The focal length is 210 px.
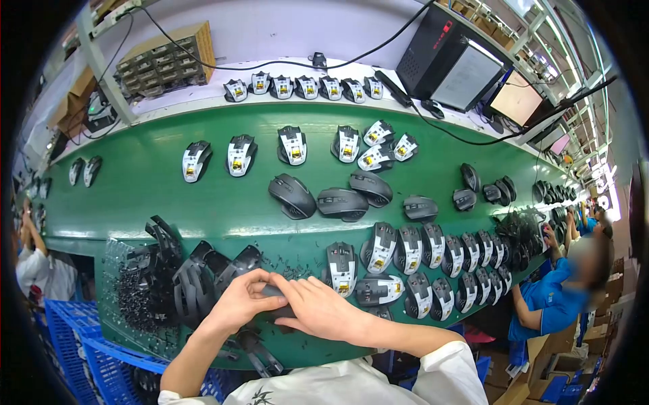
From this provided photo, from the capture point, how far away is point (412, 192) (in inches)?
21.70

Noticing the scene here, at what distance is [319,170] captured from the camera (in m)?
0.510

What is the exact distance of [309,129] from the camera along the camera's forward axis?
54.8 centimetres

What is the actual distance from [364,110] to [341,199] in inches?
14.41

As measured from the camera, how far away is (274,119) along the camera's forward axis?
0.542 meters

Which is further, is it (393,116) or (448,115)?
(448,115)

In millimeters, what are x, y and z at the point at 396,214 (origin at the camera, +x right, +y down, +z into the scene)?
(169, 7, 506)

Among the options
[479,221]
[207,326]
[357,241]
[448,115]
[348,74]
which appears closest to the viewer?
[207,326]

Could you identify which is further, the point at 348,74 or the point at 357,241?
the point at 348,74

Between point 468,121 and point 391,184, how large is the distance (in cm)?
62.3

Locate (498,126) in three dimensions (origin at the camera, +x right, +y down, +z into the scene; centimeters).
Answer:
(99.4, -49.8, 83.4)

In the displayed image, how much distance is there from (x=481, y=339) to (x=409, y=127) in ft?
4.029

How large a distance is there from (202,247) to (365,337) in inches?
13.98

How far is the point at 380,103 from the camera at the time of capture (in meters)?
0.619

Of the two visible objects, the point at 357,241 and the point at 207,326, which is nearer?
the point at 207,326

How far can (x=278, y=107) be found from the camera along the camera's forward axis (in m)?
0.564

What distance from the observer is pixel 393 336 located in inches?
10.78

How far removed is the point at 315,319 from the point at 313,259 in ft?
0.587

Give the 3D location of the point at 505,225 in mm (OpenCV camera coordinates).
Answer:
(657, 54, 566)

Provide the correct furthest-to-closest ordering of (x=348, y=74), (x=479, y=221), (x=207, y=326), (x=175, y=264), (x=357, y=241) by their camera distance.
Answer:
1. (x=348, y=74)
2. (x=479, y=221)
3. (x=357, y=241)
4. (x=175, y=264)
5. (x=207, y=326)

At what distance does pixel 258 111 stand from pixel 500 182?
0.945 metres

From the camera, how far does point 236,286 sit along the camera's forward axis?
10.93 inches

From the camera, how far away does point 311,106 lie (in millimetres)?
598
